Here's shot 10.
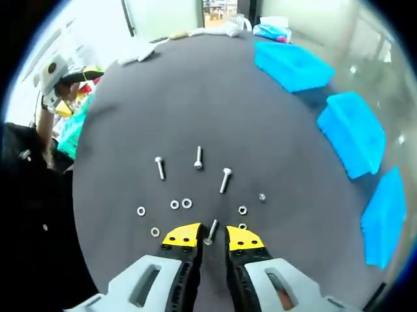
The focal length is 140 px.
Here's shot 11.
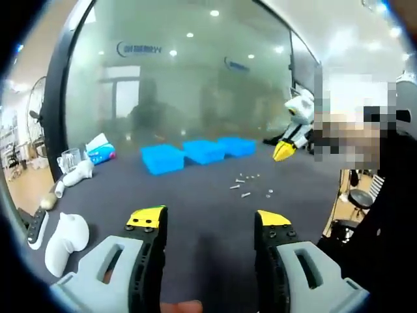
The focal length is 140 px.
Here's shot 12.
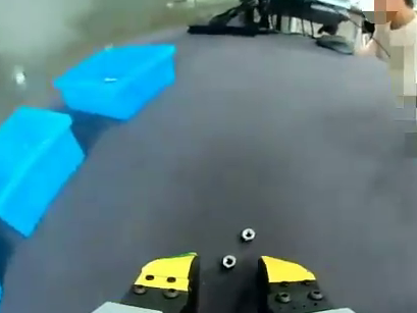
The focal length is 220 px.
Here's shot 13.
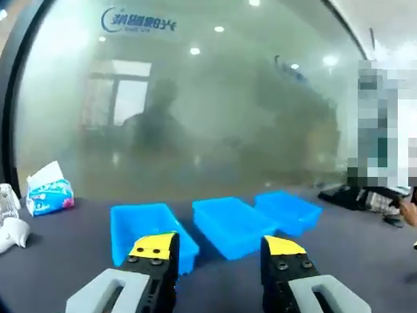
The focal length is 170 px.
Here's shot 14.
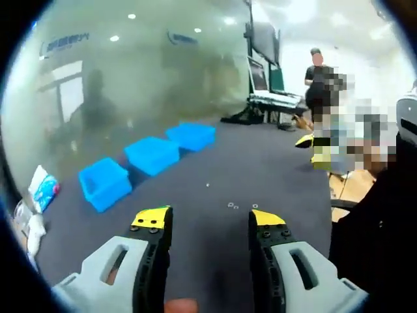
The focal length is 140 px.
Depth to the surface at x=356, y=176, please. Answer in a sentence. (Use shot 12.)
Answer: It's about 15.8 centimeters away.
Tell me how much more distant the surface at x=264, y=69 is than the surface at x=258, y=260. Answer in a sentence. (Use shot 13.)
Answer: The surface at x=264, y=69 is farther by 29.5 centimeters.
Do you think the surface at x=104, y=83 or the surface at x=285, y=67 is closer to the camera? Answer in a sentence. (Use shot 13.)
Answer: The surface at x=104, y=83 is the nearer one.
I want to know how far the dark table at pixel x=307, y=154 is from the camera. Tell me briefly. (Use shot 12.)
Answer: About 18.1 centimeters.
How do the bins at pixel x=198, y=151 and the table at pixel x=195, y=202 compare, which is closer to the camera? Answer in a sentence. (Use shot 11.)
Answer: The table is closer to the camera.
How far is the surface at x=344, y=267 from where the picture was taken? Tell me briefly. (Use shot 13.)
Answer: 19.1 centimeters, roughly.
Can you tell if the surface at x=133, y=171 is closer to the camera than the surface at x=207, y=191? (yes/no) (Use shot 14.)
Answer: No.
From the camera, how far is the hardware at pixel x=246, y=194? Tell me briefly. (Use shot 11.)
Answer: Roughly 30.1 centimeters from the viewpoint.
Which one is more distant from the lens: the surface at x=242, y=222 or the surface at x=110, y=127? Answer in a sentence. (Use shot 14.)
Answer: The more distant is the surface at x=110, y=127.
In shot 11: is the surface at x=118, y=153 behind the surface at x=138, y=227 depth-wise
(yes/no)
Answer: Yes.
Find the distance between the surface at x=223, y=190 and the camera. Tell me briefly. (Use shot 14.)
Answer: Roughly 28.1 centimeters from the viewpoint.
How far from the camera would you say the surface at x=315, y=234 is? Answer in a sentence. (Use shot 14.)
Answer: It's about 15.0 centimeters away.
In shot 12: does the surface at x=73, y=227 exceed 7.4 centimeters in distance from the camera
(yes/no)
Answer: Yes.
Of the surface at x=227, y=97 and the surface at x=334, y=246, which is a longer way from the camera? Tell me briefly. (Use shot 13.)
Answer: Looks like the surface at x=227, y=97.
